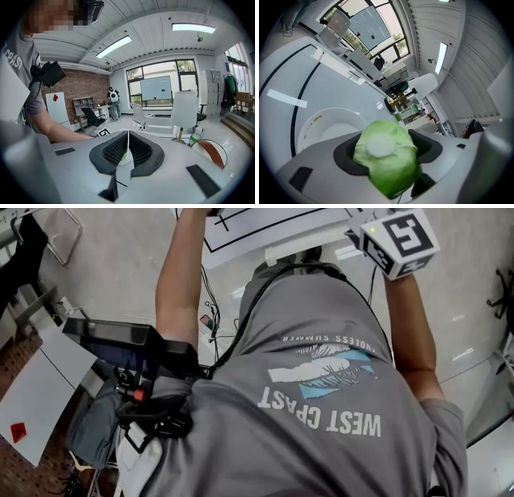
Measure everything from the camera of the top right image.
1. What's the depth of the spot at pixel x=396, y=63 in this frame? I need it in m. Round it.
Looks like 2.7 meters.
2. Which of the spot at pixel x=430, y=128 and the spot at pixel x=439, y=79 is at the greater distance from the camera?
I'd go with the spot at pixel x=439, y=79.
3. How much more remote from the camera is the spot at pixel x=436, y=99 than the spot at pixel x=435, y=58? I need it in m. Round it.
About 4.1 meters further away.
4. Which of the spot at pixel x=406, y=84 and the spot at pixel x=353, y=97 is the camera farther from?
The spot at pixel x=406, y=84, it's more distant.
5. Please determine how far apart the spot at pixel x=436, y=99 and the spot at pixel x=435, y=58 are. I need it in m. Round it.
5.8 meters
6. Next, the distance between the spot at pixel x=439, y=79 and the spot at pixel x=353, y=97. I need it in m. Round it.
It comes to 3.2 meters.
